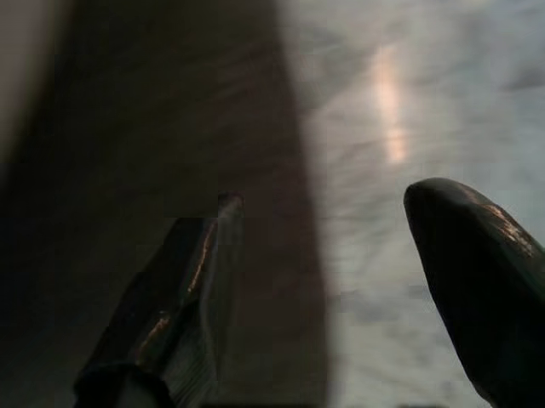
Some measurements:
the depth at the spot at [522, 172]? It's roughly 34.1 inches from the lens.
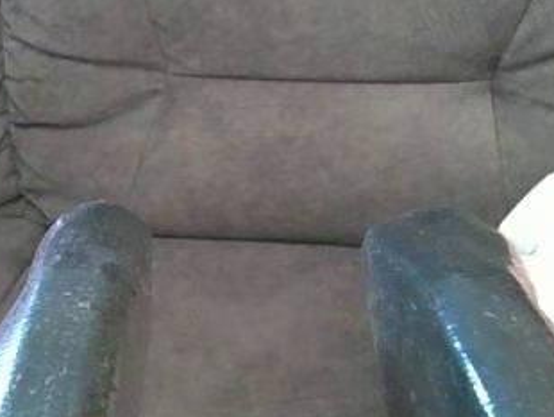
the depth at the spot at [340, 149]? It's roughly 20.6 inches from the lens.
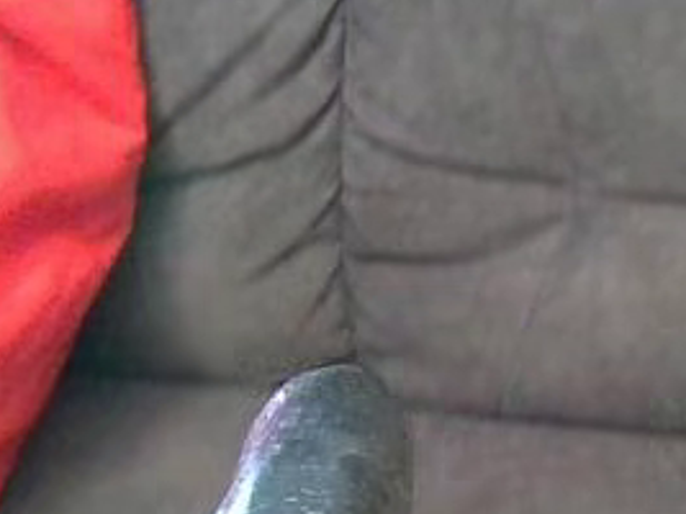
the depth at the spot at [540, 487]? It's roughly 20.4 inches from the lens.
